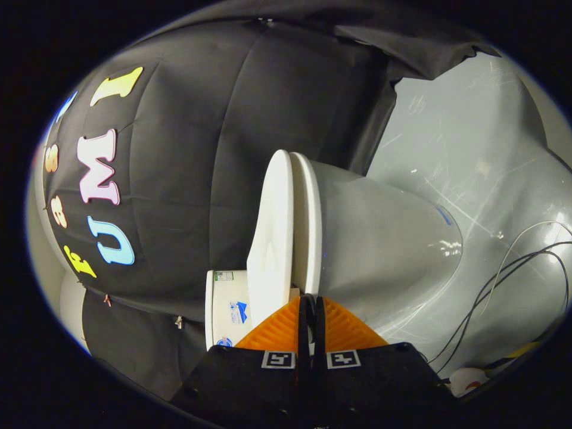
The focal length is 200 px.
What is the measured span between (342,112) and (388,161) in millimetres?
264

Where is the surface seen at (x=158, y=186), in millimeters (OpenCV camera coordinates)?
(-502, -127, 637)

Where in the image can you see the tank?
(221, 310)

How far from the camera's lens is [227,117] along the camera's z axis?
21.90 inches

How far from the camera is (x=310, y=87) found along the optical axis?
532 millimetres

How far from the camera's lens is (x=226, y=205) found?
73.9 centimetres

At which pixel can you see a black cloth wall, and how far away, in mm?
(195, 179), 656 mm

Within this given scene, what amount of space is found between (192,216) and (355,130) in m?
0.744

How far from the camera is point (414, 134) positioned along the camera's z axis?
0.494 metres

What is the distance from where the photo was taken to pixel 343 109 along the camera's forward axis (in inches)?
23.39

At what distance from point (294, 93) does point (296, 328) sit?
27.64 inches

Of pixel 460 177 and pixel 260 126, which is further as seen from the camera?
pixel 260 126

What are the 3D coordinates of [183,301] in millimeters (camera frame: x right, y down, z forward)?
(-685, 623, 1019)

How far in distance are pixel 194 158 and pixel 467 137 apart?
2.791ft

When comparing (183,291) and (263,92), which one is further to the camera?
(183,291)

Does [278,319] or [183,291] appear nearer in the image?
[278,319]

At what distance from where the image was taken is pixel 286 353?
0.065 meters

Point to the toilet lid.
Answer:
[272, 226]

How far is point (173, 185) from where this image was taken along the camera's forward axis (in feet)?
2.131

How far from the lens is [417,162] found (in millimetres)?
476

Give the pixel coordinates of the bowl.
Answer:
(385, 250)

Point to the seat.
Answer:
(308, 214)
